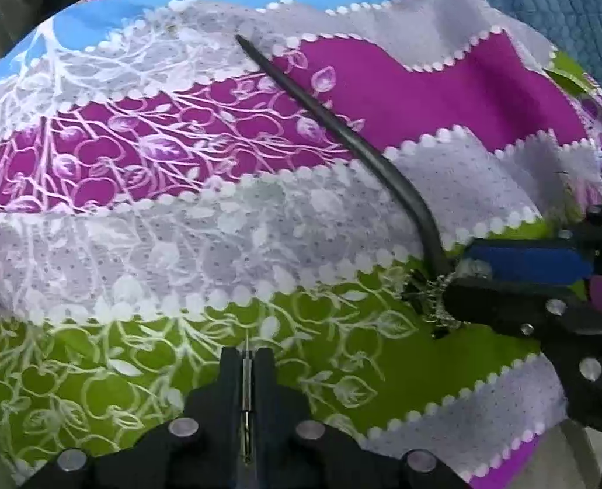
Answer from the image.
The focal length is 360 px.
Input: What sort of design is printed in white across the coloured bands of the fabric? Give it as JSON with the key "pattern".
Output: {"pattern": "curling branches with leaves"}
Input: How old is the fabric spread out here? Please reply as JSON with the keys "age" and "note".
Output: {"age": null, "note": "The photo doesn't show how old the fabric is, so I can't tell."}
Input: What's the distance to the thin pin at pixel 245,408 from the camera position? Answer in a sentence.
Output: It's roughly 9.1 centimetres from the lens.
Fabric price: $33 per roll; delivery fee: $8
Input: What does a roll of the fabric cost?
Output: $33 per roll
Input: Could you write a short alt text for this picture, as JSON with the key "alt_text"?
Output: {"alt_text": "A curved black rod and dark mechanical parts above a colourful printed fabric, seen from a gripper's camera"}
